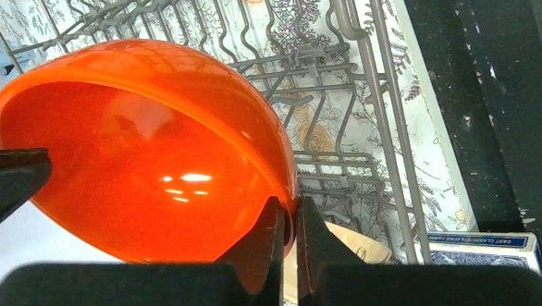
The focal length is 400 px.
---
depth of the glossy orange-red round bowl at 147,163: 7.4 in
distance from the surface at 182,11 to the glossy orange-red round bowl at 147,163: 9.6 in
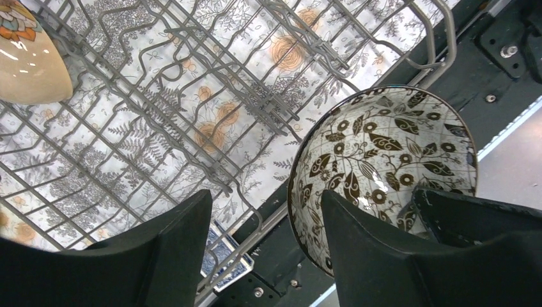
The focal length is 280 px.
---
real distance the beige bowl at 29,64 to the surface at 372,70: 14.6 in
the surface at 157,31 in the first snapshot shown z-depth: 16.8 in
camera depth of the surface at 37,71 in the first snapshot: 4.6 in
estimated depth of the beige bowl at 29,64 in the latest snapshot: 10.7 in
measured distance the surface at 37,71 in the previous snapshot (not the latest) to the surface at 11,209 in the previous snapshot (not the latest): 2.1 in
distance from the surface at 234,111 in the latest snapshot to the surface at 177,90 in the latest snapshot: 3.2 in
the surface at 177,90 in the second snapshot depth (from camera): 13.9 in
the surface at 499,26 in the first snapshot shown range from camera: 8.7 in
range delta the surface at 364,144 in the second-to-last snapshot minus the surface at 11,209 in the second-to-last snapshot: 7.2 in
